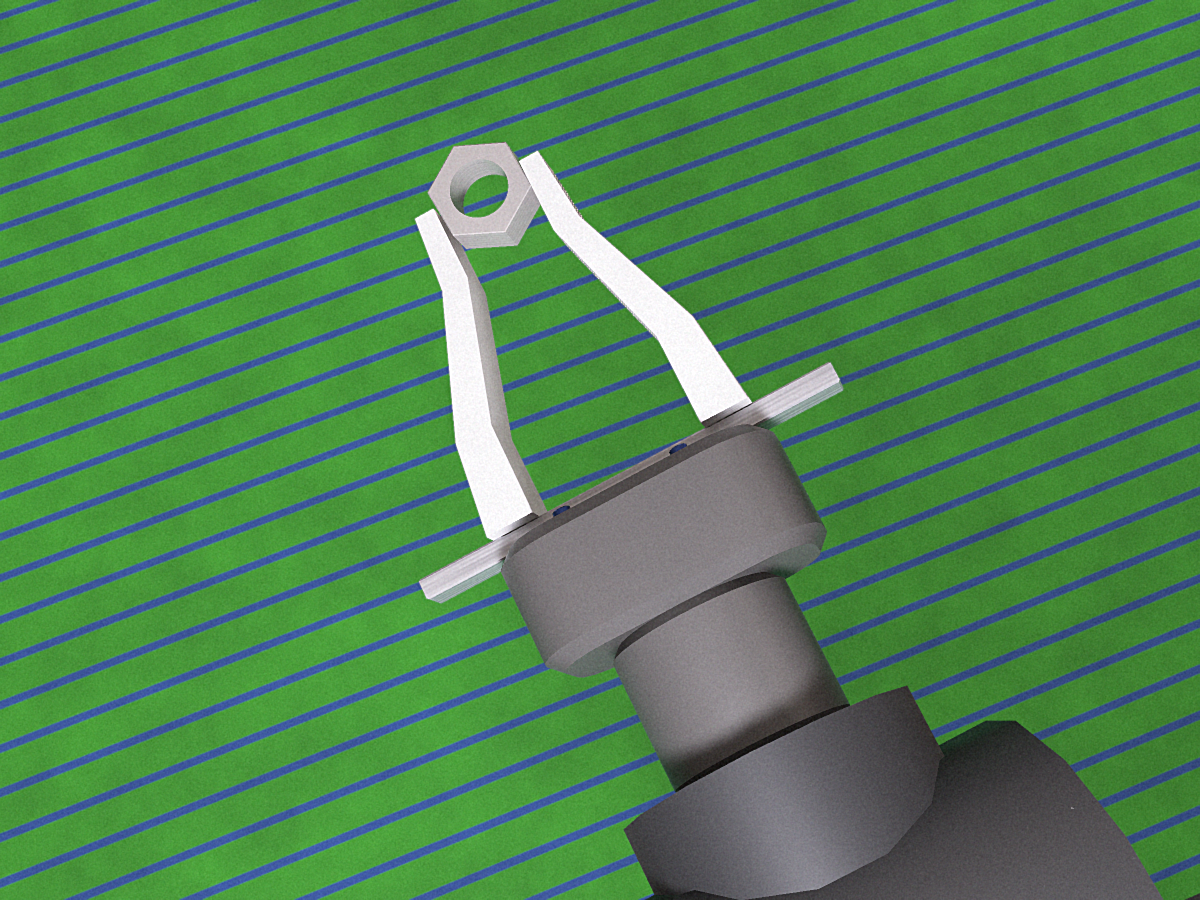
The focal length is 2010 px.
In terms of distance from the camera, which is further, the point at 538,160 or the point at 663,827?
the point at 538,160

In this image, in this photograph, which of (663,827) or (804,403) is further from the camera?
(804,403)

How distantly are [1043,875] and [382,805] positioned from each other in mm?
1053

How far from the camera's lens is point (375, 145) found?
64.73 inches

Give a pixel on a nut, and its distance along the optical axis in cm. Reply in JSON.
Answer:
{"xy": [463, 175], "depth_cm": 55.7}

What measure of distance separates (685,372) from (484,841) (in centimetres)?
98.7

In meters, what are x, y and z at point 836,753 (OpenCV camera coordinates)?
(0.056, 0.072, 0.474)

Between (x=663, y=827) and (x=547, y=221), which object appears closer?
(x=663, y=827)

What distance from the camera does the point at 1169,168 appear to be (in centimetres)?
164.9

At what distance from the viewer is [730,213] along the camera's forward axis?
5.344 ft

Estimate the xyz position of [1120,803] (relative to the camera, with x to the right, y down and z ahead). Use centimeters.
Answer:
(38.1, 25.9, 147.3)

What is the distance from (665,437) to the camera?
156.3 centimetres

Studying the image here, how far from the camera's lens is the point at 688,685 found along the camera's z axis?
49.6 cm

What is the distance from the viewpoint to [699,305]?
1.601 metres

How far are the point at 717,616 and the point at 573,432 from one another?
3.503ft

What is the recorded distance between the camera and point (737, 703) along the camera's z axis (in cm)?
49.2

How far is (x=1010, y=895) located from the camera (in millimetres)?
454

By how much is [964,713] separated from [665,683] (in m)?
1.035
